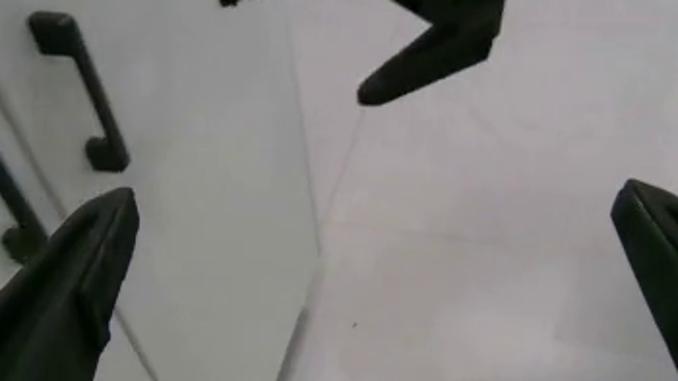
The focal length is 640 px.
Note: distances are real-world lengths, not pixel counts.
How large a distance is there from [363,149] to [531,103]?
14.13 inches

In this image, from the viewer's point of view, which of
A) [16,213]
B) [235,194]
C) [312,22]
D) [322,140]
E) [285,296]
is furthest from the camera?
[312,22]

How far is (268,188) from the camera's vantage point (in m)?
0.706

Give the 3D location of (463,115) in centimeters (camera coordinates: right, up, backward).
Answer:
(25.2, 15.0, -129.8)

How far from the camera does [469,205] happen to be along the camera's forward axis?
113.0 centimetres

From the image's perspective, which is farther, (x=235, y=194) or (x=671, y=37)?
(x=671, y=37)

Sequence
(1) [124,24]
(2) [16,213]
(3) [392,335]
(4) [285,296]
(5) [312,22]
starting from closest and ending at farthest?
(2) [16,213] → (1) [124,24] → (4) [285,296] → (3) [392,335] → (5) [312,22]

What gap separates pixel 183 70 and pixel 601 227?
811 millimetres

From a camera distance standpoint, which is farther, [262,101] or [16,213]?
[262,101]

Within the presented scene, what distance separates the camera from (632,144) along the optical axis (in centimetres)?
120.1

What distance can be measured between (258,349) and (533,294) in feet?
1.586

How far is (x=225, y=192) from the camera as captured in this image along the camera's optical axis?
23.73 inches

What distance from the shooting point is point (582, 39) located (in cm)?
143.8

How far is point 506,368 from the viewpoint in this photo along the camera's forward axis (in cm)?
90.9

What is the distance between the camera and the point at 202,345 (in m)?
0.572

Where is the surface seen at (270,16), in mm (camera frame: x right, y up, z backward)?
(-71, 179, -674)

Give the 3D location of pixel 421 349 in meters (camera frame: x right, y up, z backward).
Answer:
(0.125, -0.240, -0.945)

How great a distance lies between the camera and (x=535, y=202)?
112.3 cm

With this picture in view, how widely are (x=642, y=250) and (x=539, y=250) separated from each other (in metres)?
0.968

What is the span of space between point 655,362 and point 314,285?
521 millimetres

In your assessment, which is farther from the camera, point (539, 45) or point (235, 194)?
point (539, 45)

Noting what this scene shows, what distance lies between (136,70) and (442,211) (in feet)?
2.490

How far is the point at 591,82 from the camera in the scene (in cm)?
133.5
